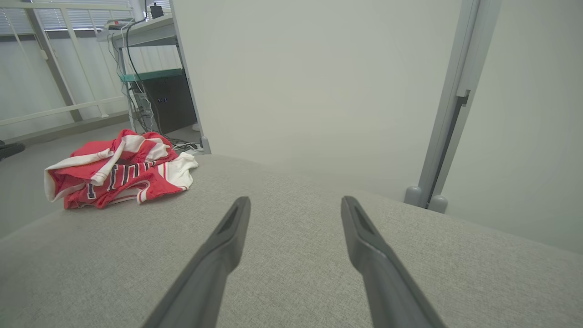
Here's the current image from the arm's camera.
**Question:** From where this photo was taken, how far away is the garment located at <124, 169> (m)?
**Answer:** Around 0.383 m

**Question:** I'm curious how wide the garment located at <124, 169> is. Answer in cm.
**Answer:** Around 10.6 cm

